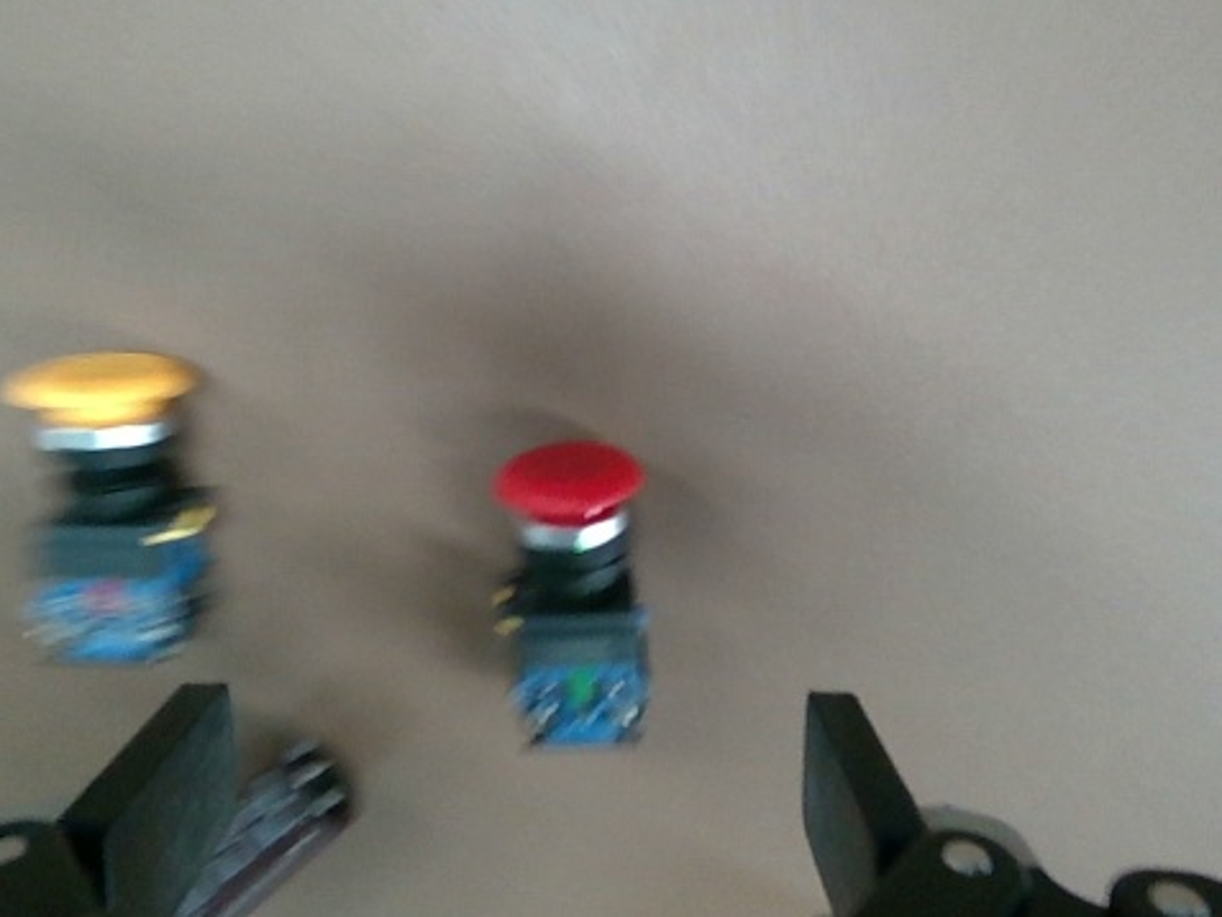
Prompt: Work out how far the component at (572, 616) is from the red-capped button at (562, 482).
Response: 3.7 cm.

Prompt: What's the real length of the red-capped button at (562, 482), longest dimension?
Response: 3.8 cm.

